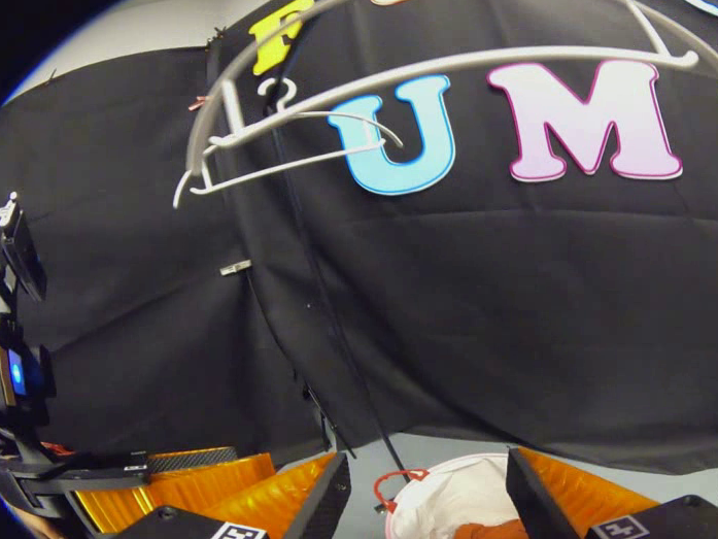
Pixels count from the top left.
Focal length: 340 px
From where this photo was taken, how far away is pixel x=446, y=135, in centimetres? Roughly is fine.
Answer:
The camera is 62 cm from pixel x=446, y=135.
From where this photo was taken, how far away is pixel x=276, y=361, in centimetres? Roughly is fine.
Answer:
The camera is 118 cm from pixel x=276, y=361.
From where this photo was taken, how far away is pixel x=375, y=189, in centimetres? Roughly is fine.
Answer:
The camera is 77 cm from pixel x=375, y=189.
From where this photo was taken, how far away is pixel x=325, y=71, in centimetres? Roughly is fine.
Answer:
The camera is 71 cm from pixel x=325, y=71.
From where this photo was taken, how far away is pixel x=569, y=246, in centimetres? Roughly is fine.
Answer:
The camera is 55 cm from pixel x=569, y=246.
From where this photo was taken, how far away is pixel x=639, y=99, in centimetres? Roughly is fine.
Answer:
The camera is 35 cm from pixel x=639, y=99.
